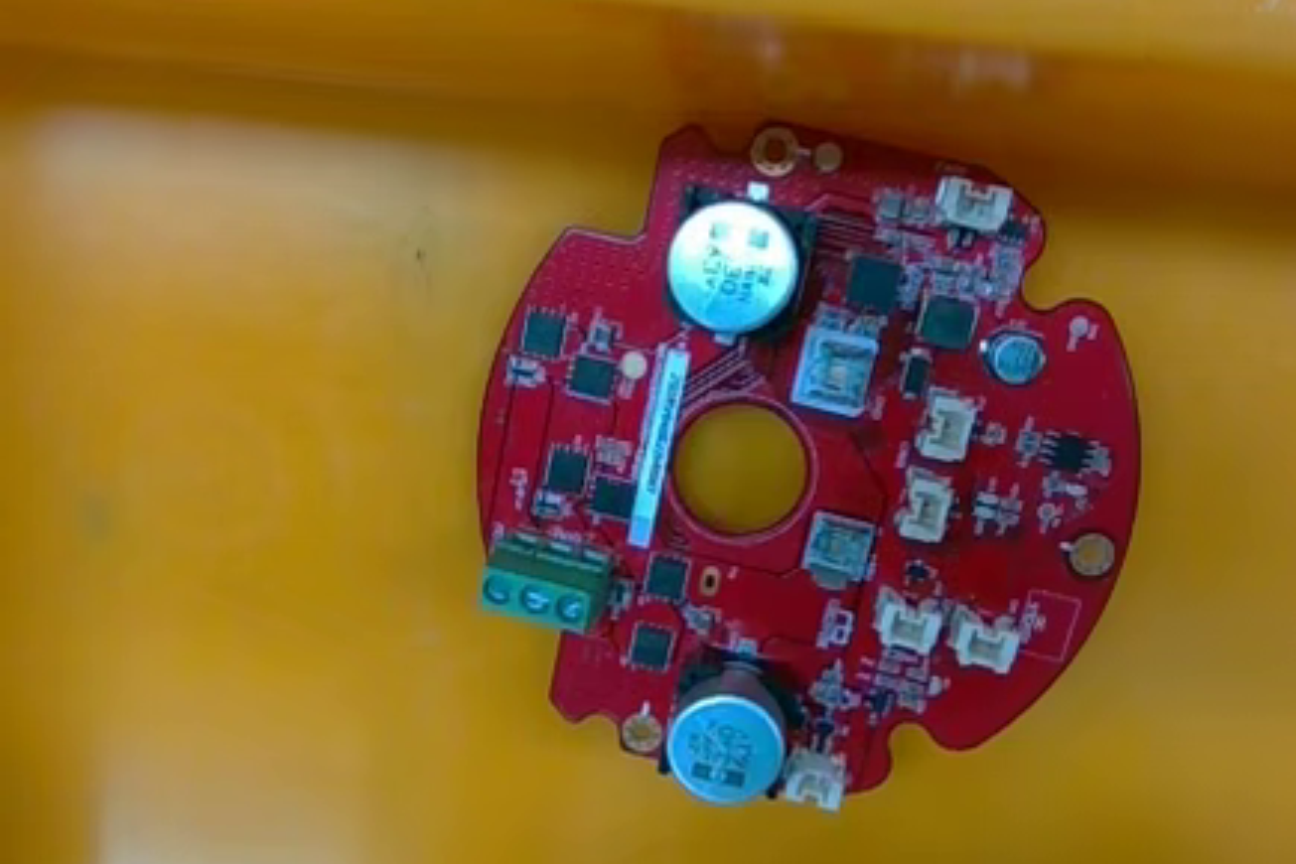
> How far away does the circuit board at <805, 504> sit from the point where this was shot?
~162mm
> I'm wondering whether the circuit board at <805, 504> is less wide than 200mm.
yes
